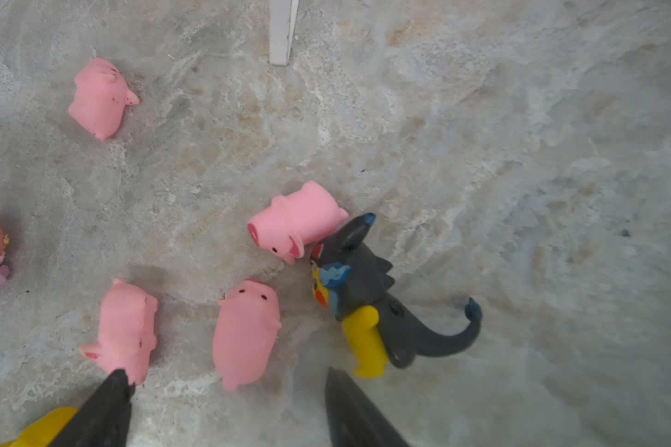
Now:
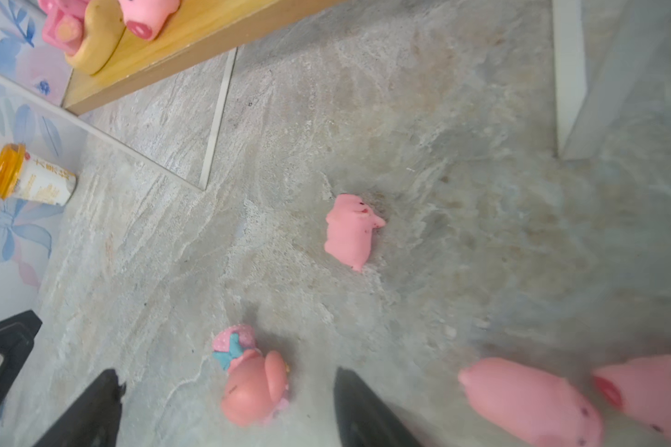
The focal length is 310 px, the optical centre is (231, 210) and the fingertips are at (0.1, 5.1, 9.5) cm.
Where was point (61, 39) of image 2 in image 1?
out of view
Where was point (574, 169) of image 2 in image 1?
[277, 73]
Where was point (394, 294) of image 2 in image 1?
[134, 167]
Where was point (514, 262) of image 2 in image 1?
[226, 141]
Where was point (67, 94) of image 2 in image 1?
out of view
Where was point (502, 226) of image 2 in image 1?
[225, 112]
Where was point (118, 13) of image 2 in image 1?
out of view
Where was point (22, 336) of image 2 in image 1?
out of view
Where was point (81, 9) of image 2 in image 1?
out of view
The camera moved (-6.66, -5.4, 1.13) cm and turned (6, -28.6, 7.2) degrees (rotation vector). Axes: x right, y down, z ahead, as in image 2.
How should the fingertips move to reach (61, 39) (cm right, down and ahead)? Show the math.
In image 1: out of view, so can't triangulate
Estimated depth ≈ 18.0 cm
Right of the camera ≈ -9.8 cm
Down from the camera ≈ -9.3 cm
From the fingertips = (right, down, depth) - fingertips = (-9.8, -9.3, 18.0) - (0.1, 5.1, 9.5) = (-9.9, -14.4, 8.5) cm
If I closed now, would that point be between the fingertips? no
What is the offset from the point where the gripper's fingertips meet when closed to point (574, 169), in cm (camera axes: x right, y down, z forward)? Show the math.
In image 1: (277, 73)
Lens distortion: small
With the camera's turn undone = (277, 73) rotated by (-6, 28.6, -7.2) degrees = (436, 70)
Parallax in x = 436 - 574 = -138 px
Pixels from centre = 436 - 231 = 205 px
Depth = (focal length * move right - pixels from centre * move ahead) / parallax = (310 * (-6.66) - 205 * 1.13) / (-138) = (-2064.6 - 231.65) / (-138) = -2296.25 / (-138) = 16.6 cm
Right of the camera = (x - centre x) * depth / focal length = (574 - 231) * 16.6 / 310 = 18.4 cm
Down from the camera = (y - centre y) * depth / focal length = (169 - 210) * 16.6 / 310 = -2.2 cm
From the fingertips = (right, down, depth) - fingertips = (18.4, -2.2, 16.6) - (0.1, 5.1, 9.5) = (18.3, -7.3, 7.1) cm
If I closed now, would that point be between the fingertips? no
